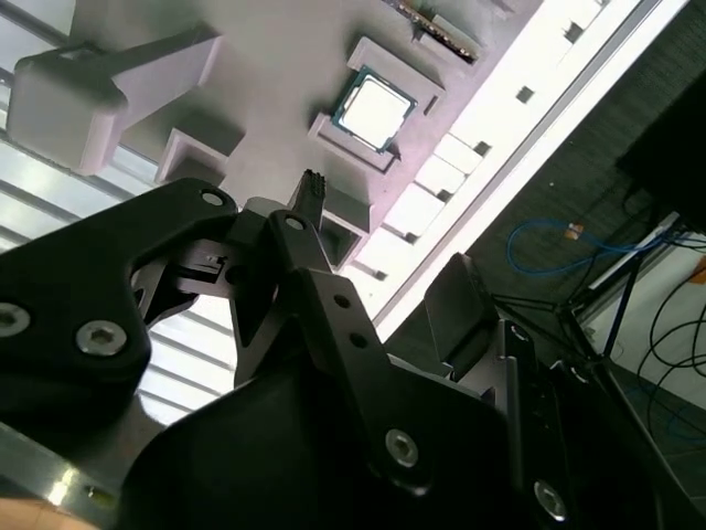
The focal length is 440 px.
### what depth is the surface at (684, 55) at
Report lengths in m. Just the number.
1.009

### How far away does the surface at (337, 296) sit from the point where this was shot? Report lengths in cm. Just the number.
9.1

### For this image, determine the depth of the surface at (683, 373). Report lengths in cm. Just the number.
140.0

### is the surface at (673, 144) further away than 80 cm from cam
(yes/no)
yes

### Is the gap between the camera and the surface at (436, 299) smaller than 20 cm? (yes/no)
yes

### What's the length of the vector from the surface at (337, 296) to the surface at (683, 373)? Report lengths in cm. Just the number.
173.3

